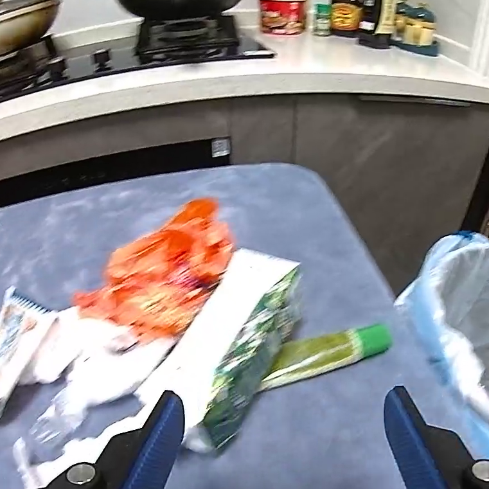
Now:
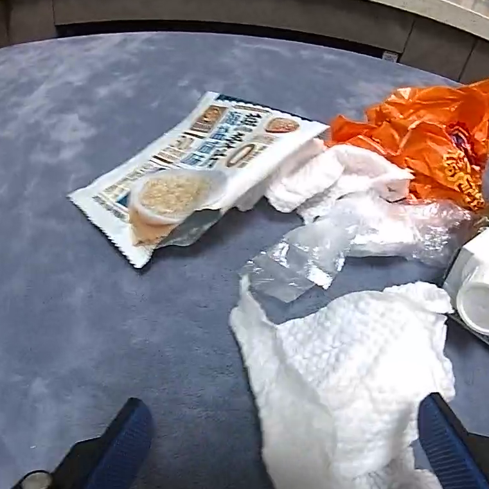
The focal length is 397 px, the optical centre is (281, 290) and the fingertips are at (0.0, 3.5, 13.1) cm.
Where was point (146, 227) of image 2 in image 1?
out of view
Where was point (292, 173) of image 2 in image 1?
[48, 353]
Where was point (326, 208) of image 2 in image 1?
[74, 372]
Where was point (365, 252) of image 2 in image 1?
[98, 401]
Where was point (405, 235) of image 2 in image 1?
[130, 378]
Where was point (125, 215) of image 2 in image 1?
out of view
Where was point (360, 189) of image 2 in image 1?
[97, 350]
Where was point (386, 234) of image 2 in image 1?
[115, 382]
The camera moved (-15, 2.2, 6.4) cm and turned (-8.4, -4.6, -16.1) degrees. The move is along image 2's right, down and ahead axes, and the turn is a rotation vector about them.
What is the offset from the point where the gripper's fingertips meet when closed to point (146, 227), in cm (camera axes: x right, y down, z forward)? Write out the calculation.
Same point in image 1: out of view, so can't triangulate
Depth: about 17.1 cm
Right of the camera: about -6.1 cm
Down from the camera: about -2.9 cm
Offset = (right, down, depth) - fingertips = (-6.1, -2.9, 17.1) - (0.0, 3.5, 13.1) = (-6.1, -6.4, 4.0) cm
Is that point where the fingertips would close? no
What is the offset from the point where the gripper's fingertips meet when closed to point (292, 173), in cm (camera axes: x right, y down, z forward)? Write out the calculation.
Same point in image 1: (48, 353)
Lens distortion: too large to triangulate
Depth: about 18.9 cm
Right of the camera: about 0.6 cm
Down from the camera: about -5.8 cm
Offset = (right, down, depth) - fingertips = (0.6, -5.8, 18.9) - (0.0, 3.5, 13.1) = (0.6, -9.3, 5.8) cm
Is that point where the fingertips would close? no
